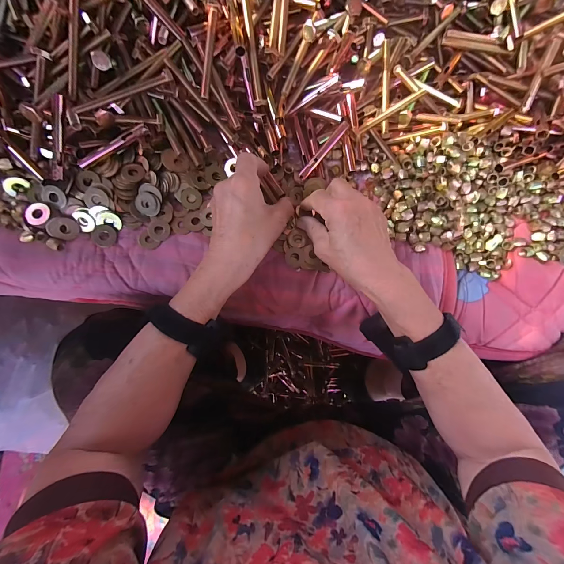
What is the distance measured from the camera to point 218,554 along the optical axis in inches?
8.88

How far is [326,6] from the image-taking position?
361 millimetres

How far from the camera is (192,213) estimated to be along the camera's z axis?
34.5 cm

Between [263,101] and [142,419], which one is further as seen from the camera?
[263,101]

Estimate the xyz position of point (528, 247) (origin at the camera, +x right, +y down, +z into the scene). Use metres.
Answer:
(0.310, -0.044, 0.352)

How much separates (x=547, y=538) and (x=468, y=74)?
1.681ft

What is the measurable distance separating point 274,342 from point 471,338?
1.498ft

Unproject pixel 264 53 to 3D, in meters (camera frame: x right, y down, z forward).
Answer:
(-0.020, -0.258, 0.321)

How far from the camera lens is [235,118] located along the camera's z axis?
12.66 inches

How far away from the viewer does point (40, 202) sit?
0.313 m

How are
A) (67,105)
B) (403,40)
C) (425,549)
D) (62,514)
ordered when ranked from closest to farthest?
(62,514) < (425,549) < (67,105) < (403,40)

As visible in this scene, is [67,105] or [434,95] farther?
[434,95]

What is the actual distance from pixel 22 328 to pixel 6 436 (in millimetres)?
224

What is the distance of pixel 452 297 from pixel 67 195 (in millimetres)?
459

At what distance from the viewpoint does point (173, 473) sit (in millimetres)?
328

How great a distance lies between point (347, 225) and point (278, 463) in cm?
28.0

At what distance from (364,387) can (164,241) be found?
21.86 inches

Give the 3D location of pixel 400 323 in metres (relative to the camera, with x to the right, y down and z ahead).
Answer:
(0.111, 0.039, 0.264)

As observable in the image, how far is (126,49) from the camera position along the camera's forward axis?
32.3cm

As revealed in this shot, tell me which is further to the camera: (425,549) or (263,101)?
(263,101)

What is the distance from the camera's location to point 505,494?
0.216 metres

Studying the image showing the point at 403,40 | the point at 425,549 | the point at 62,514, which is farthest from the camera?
the point at 403,40

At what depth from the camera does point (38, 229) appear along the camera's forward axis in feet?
1.023
